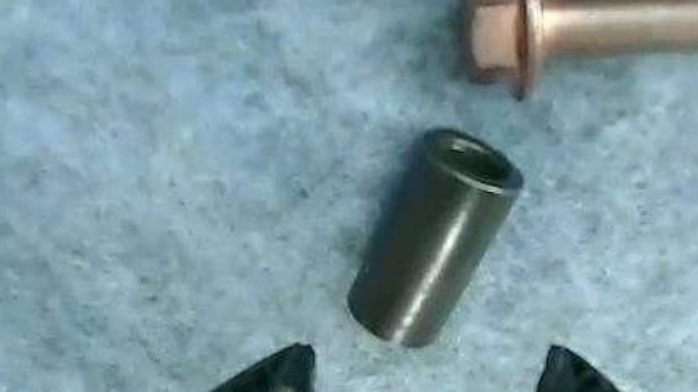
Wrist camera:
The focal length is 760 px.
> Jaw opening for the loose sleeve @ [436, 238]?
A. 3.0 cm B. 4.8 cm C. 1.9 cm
C
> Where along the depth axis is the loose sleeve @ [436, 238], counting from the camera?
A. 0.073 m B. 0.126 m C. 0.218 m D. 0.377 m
B
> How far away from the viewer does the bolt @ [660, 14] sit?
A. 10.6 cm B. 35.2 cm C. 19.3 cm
A
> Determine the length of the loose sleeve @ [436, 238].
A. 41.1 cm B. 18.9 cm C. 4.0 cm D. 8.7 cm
C
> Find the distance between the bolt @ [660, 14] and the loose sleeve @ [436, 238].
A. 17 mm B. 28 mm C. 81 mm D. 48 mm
D
